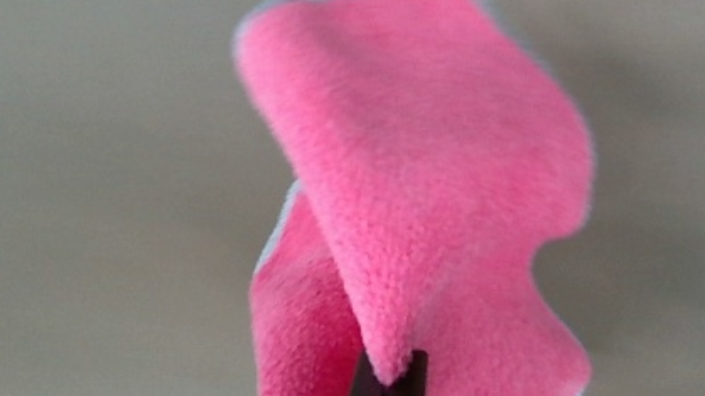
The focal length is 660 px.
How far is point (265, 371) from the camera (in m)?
0.16
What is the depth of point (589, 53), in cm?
32.2
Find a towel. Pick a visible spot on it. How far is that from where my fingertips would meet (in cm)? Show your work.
Where the fingertips would meet: at (396, 390), depth ≈ 16.4 cm
Towel: at (432, 142), depth ≈ 16.8 cm
Forward = object depth - fingertip depth = 16.8 - 16.4 = 0.4 cm
Right of the fingertips ≈ 0.9 cm
Down from the fingertips ≈ -6.2 cm
Total distance = √(forward² + right² + down²) = √(0.4² + 0.9² + (-6.2)²) = 6.3 cm
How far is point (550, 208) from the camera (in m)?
0.18
